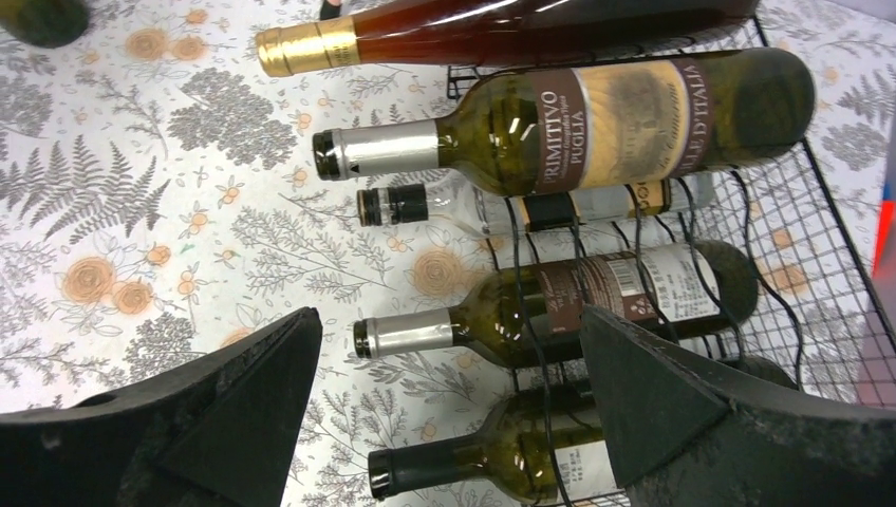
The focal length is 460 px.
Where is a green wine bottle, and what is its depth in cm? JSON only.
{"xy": [552, 131], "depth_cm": 24.0}
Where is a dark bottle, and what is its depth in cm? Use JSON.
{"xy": [48, 23], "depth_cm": 41.8}
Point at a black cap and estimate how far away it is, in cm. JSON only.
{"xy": [321, 139], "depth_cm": 25.0}
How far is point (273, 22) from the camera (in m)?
0.461
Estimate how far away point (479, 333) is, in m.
0.320
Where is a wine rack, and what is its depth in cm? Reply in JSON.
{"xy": [819, 330], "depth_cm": 40.2}
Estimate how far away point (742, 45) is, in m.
0.480
